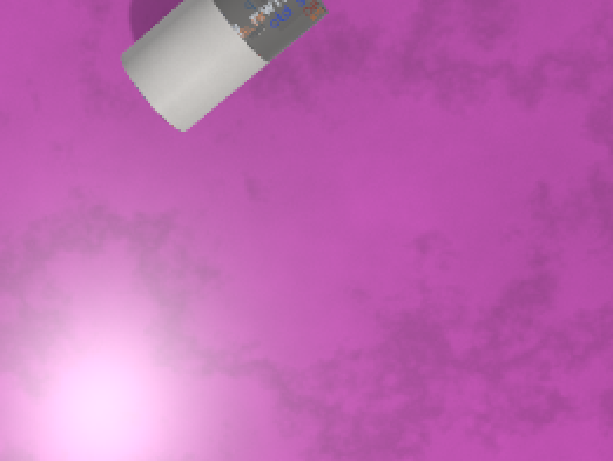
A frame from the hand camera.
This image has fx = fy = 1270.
Input: Looking at this photo, what's the depth of the battery @ <224, 34>? (Unit: cm) Reply in plain English.
Output: Roughly 39.7 cm from the viewpoint.
Input: What is the distance between point <24, 274> and the battery @ <224, 34>, measured point to point? (Unit: cm) Reply in plain English.
Output: Approximately 12.4 cm.
Input: Distance of point <69, 443> relative to point <602, 212>? (Unit: cm) Reply in plain English.
Output: Best guess: 21.5 cm.
Input: Estimate depth: point <346, 438>. (Unit: cm) Reply in plain English.
Output: 49.0 cm.
Input: If I'm looking through this camera, how far away is point <24, 274>? (Unit: cm) Reply in plain English.
Output: Looks like 45.7 cm.
Input: I'd like the distance from the camera to point <69, 443>. (Unit: cm) Reply in plain English.
Output: Depth: 48.3 cm.
